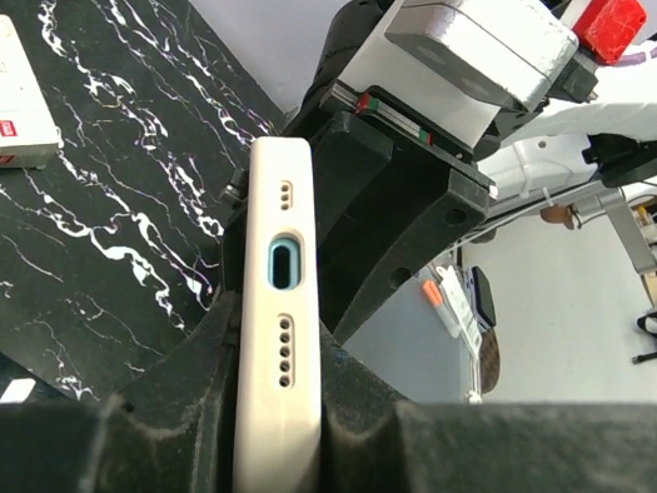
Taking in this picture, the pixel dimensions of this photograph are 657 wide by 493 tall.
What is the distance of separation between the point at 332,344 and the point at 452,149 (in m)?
0.127

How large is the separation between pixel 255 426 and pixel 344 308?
0.482 ft

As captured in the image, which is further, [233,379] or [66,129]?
[66,129]

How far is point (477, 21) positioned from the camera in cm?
15.2

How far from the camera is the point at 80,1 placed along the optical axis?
1.669 ft

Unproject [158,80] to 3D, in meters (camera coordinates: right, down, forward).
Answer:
(-0.183, -0.179, 0.564)

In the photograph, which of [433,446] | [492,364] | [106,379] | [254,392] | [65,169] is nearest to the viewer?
[433,446]

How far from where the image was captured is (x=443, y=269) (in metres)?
1.028

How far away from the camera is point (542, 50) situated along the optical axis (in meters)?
0.157

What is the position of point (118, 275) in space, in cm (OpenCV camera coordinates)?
(-17.4, 2.4, 43.4)

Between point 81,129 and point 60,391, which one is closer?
point 60,391

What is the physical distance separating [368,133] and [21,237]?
0.304 metres

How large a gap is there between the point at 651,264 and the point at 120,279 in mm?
807

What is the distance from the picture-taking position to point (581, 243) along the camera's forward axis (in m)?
2.948

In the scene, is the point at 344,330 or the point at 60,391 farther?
the point at 60,391

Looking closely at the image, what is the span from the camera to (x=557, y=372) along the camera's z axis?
8.454ft

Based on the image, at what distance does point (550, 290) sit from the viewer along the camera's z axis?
2856 mm

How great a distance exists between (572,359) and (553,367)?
0.088 meters

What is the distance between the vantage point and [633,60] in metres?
0.389

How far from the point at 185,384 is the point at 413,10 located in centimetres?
14.1

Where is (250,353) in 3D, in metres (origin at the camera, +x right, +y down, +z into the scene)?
(-0.011, 0.015, 0.078)

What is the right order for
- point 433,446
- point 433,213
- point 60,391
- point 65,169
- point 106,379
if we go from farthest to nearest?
point 65,169, point 106,379, point 60,391, point 433,213, point 433,446

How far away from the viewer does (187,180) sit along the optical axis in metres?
0.547
